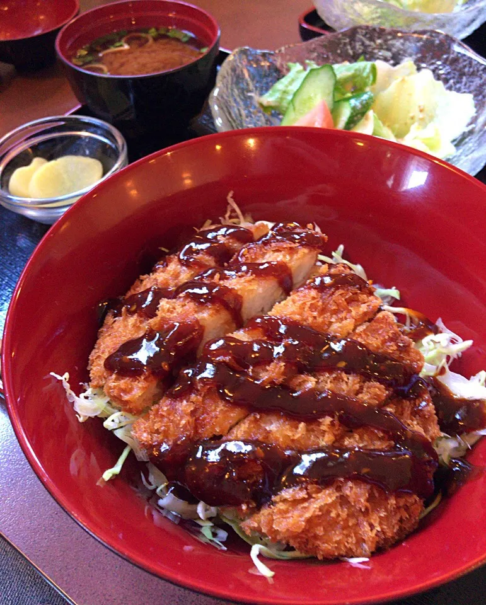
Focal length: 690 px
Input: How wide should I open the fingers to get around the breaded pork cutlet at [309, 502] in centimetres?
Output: Approx. 9.3 centimeters.
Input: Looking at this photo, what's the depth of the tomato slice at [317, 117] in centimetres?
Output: Approx. 37.4 centimeters.
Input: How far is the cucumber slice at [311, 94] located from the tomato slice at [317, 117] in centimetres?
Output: Approx. 2.0 centimeters.
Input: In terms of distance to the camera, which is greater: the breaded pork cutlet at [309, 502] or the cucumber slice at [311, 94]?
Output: The cucumber slice.
